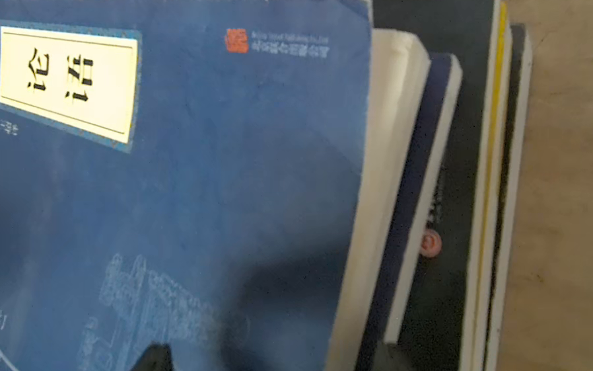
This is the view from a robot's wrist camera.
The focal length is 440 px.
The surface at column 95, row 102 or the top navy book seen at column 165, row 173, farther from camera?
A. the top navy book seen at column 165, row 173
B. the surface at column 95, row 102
B.
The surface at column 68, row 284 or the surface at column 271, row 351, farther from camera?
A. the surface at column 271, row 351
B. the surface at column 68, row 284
B.
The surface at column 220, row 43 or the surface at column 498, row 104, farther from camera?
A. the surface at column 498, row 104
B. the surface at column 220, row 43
A.
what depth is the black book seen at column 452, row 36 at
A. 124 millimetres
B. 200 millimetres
A.
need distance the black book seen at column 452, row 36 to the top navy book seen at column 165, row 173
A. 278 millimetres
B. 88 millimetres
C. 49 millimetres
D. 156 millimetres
B.
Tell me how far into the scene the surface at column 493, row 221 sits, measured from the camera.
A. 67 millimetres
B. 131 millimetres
B.
